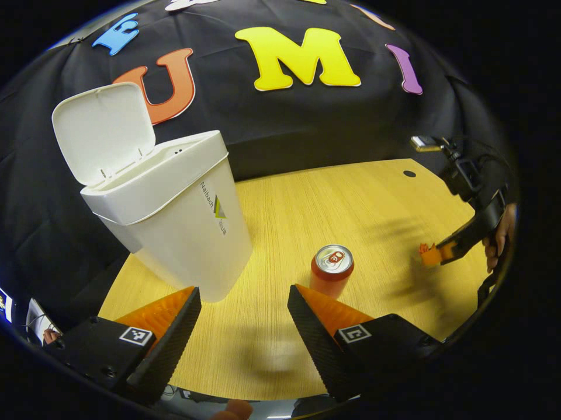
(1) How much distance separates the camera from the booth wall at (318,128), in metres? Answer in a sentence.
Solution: The z-distance from the camera to the booth wall at (318,128) is 0.526 m.
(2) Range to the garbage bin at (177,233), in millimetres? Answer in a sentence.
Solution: The range from the camera to the garbage bin at (177,233) is 188 mm.
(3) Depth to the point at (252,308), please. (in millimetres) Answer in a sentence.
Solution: Seen from the camera, the point at (252,308) lies at a depth of 280 mm.
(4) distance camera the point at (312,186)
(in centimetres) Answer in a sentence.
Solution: The z-distance from the camera to the point at (312,186) is 57.1 cm.
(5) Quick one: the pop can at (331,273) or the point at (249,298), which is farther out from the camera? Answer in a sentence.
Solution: Between the point at (249,298) and the pop can at (331,273), the one lying at greater depth is the point at (249,298).
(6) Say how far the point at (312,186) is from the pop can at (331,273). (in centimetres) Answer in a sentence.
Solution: The direct distance between the point at (312,186) and the pop can at (331,273) works out to 39.4 cm.
